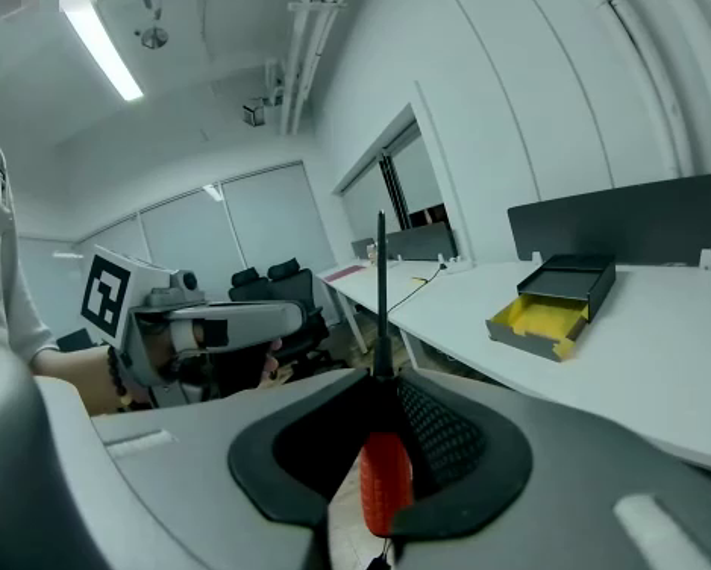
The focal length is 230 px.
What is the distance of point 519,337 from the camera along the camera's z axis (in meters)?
0.425

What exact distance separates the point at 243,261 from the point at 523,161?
3.133 meters

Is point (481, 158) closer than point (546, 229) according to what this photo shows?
No

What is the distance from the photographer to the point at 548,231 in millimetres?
661

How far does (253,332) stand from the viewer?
174 millimetres

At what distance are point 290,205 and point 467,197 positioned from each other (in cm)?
255.4

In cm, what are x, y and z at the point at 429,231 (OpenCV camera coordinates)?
(47.2, -34.1, 137.5)

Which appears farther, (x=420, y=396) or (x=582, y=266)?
(x=582, y=266)

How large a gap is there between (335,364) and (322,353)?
0.215 m

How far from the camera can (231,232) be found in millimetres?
2847

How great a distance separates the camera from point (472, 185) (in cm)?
102.8

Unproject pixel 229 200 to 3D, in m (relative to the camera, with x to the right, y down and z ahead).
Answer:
(-1.718, -1.084, 2.793)

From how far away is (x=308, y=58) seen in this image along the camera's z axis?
1.526m

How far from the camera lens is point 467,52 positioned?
653 millimetres

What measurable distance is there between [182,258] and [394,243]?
2739 millimetres

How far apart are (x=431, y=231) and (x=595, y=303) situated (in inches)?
42.19

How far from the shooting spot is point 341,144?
89.65 inches

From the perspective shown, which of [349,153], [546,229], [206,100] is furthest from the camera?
[206,100]

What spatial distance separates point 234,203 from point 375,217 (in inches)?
75.45

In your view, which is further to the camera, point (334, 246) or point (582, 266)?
point (334, 246)

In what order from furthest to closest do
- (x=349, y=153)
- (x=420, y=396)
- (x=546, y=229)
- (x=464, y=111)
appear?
1. (x=349, y=153)
2. (x=464, y=111)
3. (x=546, y=229)
4. (x=420, y=396)

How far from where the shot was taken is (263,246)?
2995 mm

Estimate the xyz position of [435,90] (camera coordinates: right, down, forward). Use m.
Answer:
(0.415, -1.055, 0.928)
